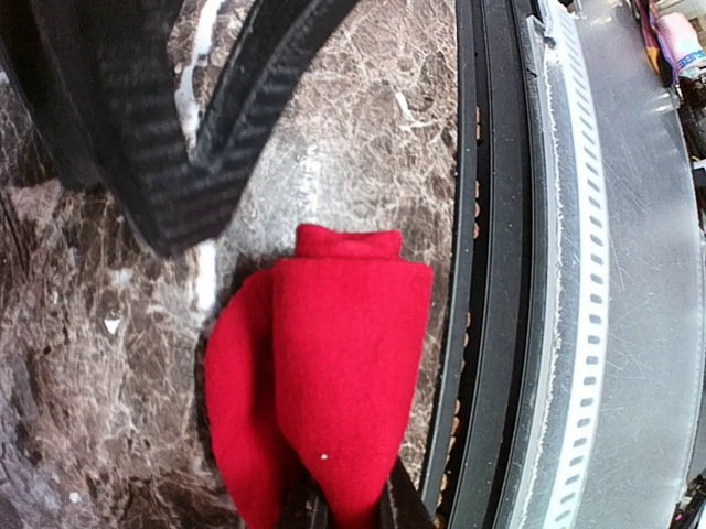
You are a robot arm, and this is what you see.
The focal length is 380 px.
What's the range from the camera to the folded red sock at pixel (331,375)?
Depth: 2.8 in.

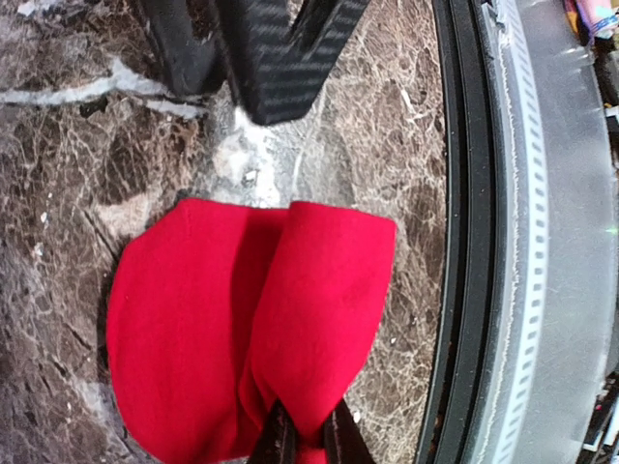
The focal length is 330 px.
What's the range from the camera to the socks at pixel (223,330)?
Depth: 3.4 in.

